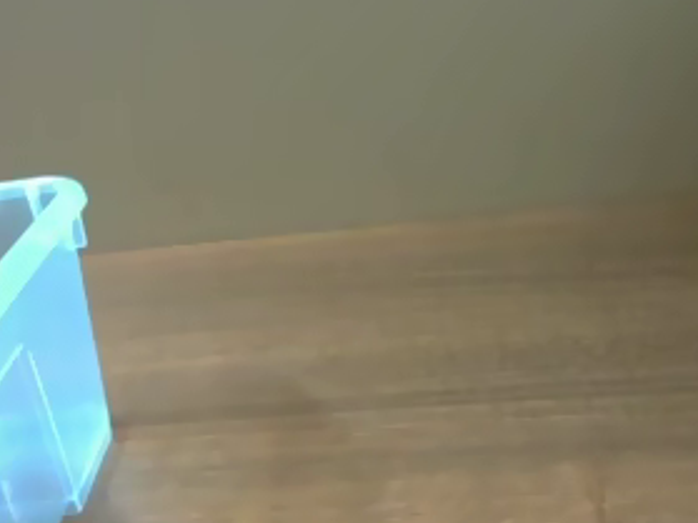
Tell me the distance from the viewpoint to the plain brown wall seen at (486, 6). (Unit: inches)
Its depth is about 22 inches.
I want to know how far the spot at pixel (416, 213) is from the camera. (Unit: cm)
Somewhere near 64 centimeters.
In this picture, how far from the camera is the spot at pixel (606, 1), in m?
Maybe 0.56 meters.
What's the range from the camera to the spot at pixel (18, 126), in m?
0.62 meters from the camera.
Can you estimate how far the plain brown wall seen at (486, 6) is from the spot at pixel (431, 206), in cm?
The distance is about 16 centimeters.
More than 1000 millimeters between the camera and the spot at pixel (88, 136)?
no
